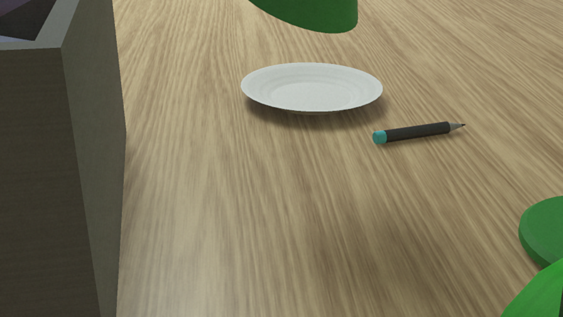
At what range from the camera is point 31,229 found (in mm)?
333

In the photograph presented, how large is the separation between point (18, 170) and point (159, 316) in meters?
0.181

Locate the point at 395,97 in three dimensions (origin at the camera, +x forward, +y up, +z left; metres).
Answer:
(0.855, 0.083, -0.154)

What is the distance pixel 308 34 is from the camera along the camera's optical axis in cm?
112.7

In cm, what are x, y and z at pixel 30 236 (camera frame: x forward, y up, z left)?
(33.5, -4.1, 13.3)

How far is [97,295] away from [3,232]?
6.4 centimetres

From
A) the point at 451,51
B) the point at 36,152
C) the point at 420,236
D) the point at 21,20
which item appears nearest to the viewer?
the point at 36,152

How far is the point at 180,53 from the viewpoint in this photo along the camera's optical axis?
101.9cm

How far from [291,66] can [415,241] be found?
43.0 cm

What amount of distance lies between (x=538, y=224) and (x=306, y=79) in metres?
0.435

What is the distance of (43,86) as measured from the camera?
301 mm

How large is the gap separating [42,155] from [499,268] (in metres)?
0.367

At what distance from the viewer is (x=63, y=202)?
330mm

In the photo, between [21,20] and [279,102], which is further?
[279,102]

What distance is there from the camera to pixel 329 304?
0.470m

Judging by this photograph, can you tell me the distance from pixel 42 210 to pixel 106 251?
0.101 m

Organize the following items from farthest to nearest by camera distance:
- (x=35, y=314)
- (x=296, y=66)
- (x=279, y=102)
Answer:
(x=296, y=66) > (x=279, y=102) > (x=35, y=314)

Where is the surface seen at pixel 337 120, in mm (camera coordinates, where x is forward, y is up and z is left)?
(781, 47, -70)

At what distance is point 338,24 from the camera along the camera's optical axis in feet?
1.832

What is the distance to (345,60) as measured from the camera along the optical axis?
996mm

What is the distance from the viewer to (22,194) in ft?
1.062

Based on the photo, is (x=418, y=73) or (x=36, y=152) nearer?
(x=36, y=152)

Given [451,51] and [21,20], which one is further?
[451,51]
